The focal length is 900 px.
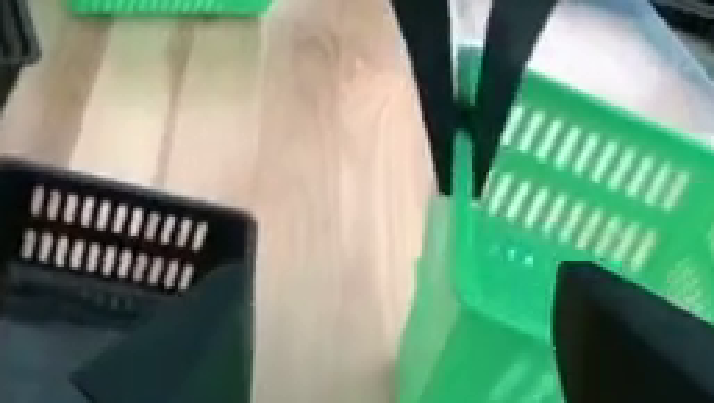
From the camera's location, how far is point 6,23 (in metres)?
0.422

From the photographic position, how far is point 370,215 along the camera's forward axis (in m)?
0.478

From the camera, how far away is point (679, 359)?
8.1cm

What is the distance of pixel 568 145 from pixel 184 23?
0.953 ft

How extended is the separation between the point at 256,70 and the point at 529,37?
0.995 ft

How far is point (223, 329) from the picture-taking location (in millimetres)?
87

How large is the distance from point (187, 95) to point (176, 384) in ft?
1.412

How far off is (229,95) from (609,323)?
42.7 centimetres

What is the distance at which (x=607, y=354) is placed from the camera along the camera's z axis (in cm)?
9.3

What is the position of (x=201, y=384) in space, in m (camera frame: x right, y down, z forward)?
(-0.013, 0.016, 0.078)

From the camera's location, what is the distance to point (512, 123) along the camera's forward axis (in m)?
0.310

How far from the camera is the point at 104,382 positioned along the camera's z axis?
74mm

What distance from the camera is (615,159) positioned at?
316 millimetres

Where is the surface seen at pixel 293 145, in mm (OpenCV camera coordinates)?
(-35, -31, 492)

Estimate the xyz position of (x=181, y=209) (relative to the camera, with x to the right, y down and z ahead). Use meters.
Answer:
(-0.072, 0.003, 0.371)

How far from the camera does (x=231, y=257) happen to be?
0.377 meters

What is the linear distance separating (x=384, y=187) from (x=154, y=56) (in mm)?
149
